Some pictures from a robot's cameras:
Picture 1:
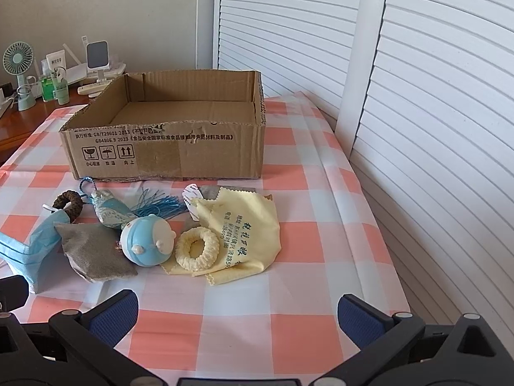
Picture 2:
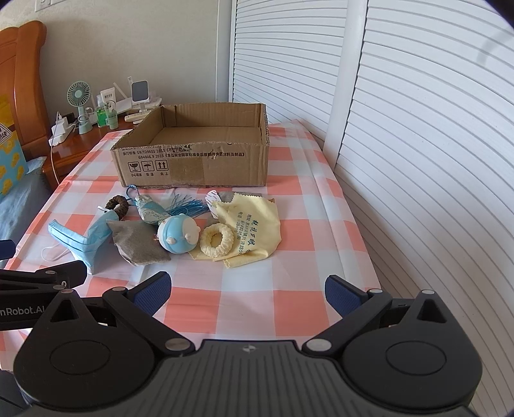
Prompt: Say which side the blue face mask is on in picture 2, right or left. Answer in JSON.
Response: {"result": "left"}

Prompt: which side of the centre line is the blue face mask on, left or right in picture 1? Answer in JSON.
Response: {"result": "left"}

